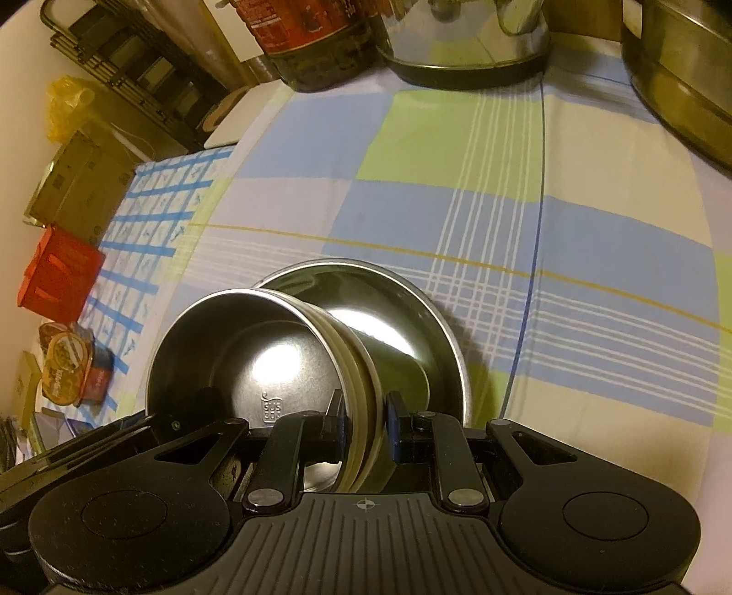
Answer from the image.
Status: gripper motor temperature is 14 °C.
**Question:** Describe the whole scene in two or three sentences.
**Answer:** A black gripper holds a tilted stack of shiny metal bowls over another metal bowl on a table. The table has a checked cloth in blue, green and cream, with more metal vessels and a jar along its far edge. Off to the left, a red item, a cardboard box and other household clutter can be seen.

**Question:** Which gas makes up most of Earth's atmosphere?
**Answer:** Nitrogen

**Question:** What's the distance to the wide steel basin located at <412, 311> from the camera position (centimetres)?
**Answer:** roughly 22.2 cm

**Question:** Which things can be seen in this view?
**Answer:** Metal bowls, a black gripper, a checked tablecloth, other metal vessels, a jar with a red label, a red item, a cardboard box and a yellow plastic bag.

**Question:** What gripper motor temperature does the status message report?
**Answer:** 14 °C

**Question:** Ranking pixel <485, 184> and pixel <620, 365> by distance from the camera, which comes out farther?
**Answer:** pixel <485, 184>

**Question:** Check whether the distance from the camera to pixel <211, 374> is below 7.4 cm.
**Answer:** no

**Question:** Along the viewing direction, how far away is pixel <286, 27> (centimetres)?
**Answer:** roughly 30.4 cm

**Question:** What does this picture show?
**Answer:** It shows a black gripper grasping stacked metal bowls above a table covered with a checked cloth.

